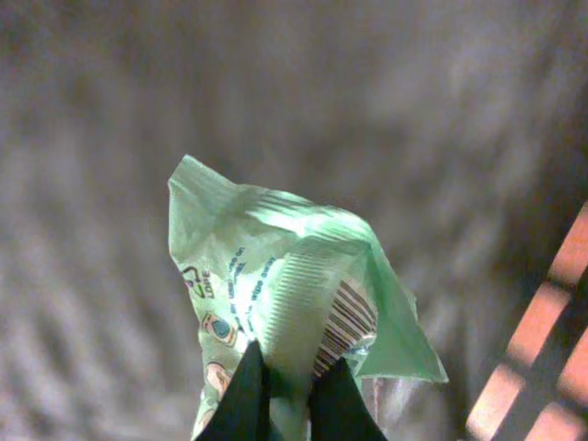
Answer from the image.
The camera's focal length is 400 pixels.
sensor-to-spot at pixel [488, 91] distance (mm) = 155
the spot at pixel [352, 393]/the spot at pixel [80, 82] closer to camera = spot at pixel [352, 393]
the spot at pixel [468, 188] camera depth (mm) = 162
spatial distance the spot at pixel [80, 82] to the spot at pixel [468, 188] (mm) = 149
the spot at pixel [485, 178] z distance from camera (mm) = 162
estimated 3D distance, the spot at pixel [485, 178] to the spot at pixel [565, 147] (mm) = 38
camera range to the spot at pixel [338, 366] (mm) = 79
